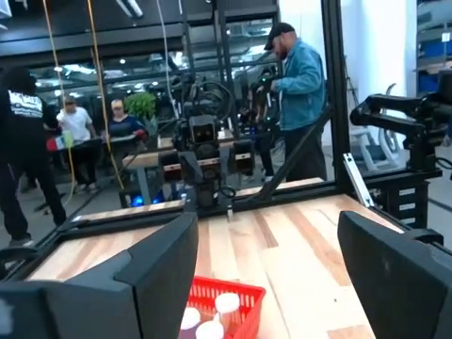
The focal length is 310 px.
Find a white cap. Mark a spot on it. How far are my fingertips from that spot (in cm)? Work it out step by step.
Where the fingertips would meet: pixel (271, 226), depth ≈ 11.0 cm
White cap: pixel (227, 300), depth ≈ 34.0 cm
Ahead = object depth - fingertip depth = 34.0 - 11.0 = 23.0 cm
Right of the fingertips ≈ -2.8 cm
Down from the fingertips ≈ 12.4 cm
Total distance = √(ahead² + right² + down²) = √(23.0² + (-2.8)² + 12.4²) = 26.3 cm
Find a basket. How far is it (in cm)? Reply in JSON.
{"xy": [208, 287], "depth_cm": 39.7}
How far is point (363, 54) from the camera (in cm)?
353.5
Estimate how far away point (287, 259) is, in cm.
54.6
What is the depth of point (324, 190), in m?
0.85
